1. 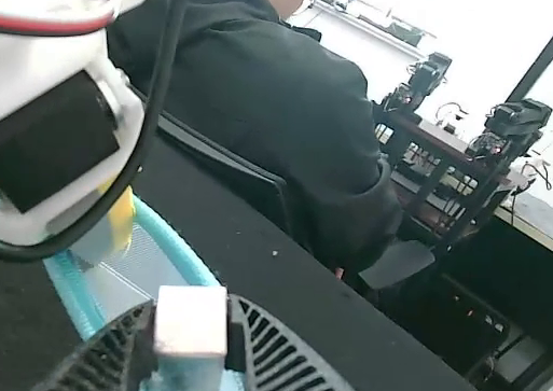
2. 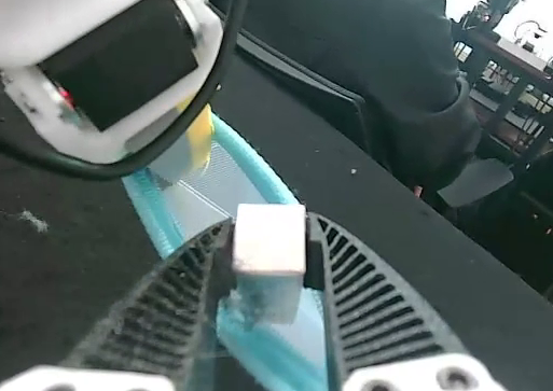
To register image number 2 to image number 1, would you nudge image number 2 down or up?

down

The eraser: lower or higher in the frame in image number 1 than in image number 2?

lower

